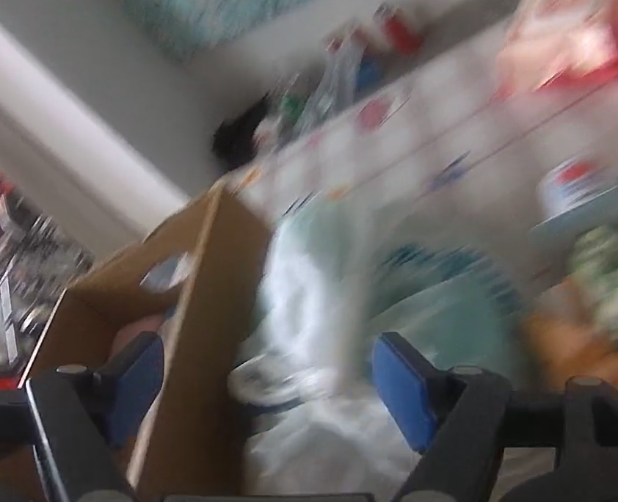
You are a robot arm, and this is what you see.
1. Does the spot at pixel column 16, row 73 lie beyond 200 centimetres of the camera?
1: Yes
2: No
2
2. Is the spot at pixel column 482, row 359 farther from the camera than the spot at pixel column 194, row 313, or is it the other way around?
1: the spot at pixel column 482, row 359
2: the spot at pixel column 194, row 313
2
3. The spot at pixel column 417, row 118 to the spot at pixel column 319, row 73, how far?
1: 238 centimetres
2: 149 centimetres
2
4. Tell me which of the spot at pixel column 417, row 118 and the spot at pixel column 598, row 233 is more distant from the lens.
1: the spot at pixel column 598, row 233
2: the spot at pixel column 417, row 118
2
5. How far from the camera would you say the spot at pixel column 34, row 288 is?
1: 103 centimetres
2: 192 centimetres
2
6. Distance of the spot at pixel column 319, row 73 from the lens?
1: 102 centimetres
2: 53 centimetres
3: 386 centimetres
4: 199 centimetres
4
